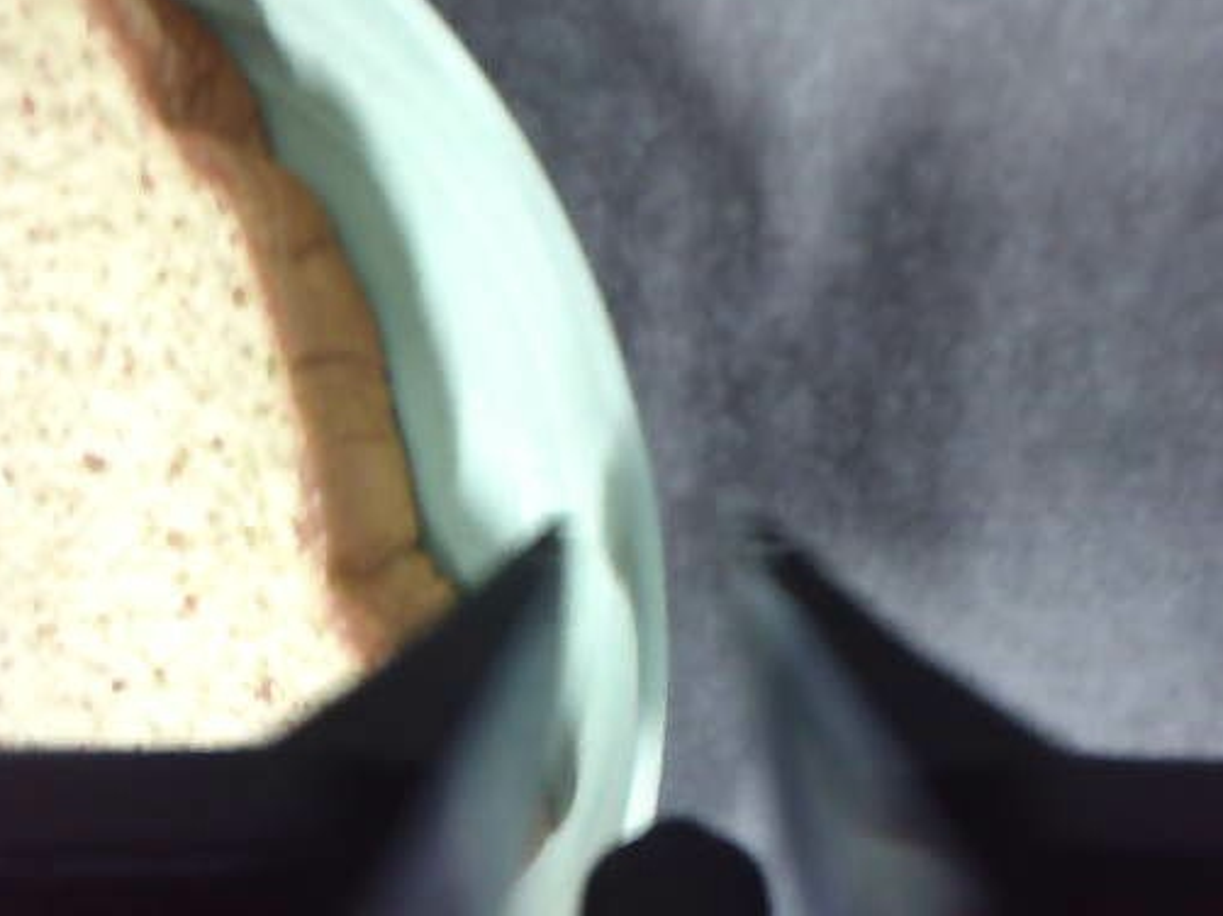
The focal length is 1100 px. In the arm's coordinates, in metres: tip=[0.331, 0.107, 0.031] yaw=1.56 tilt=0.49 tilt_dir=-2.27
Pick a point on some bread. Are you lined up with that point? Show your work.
Bread: at (142, 512)
Going straight down, the gripper lands at: (666, 591)
Gap right in the image ≈ -0.078 m
Gap up in the image ≈ 0.001 m
Image right, in the arm's axes = (cos(yaw), sin(yaw)) = (cos(1.56), sin(1.56)) = (0.011, 1.000)
Image up, in the arm's axes = (-sin(yaw), cos(yaw)) = (-1.000, 0.011)
Move = gap right × image right + gap up × image up = -0.078 × (0.011, 1.000) + 0.001 × (-1.000, 0.011) = (-0.002, -0.078) m
Goal = tip + move = (0.331, 0.107) + (-0.002, -0.078) = (0.329, 0.029) m
Length of the move = √((-0.002)² + (-0.078)²) = 0.078 m
Lined up (within 0.02 m)? 0.078 ≥ 0.02, so no
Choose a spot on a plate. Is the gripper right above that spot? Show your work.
Plate: at (386, 118)
Going straight down, the gripper lands at: (666, 591)
Gap right in the image ≈ -0.047 m
Gap up in the image ≈ 0.056 m
Image right, in the arm's axes = (cos(yaw), sin(yaw)) = (cos(1.56), sin(1.56)) = (0.011, 1.000)
Image up, in the arm's axes = (-sin(yaw), cos(yaw)) = (-1.000, 0.011)
Move = gap right × image right + gap up × image up = -0.047 × (0.011, 1.000) + 0.056 × (-1.000, 0.011) = (-0.057, -0.046) m
Goal = tip + move = (0.331, 0.107) + (-0.057, -0.046) = (0.274, 0.061) m
Length of the move = √((-0.057)² + (-0.046)²) = 0.073 m
Lined up (within 0.02 m)? 0.073 ≥ 0.02, so no
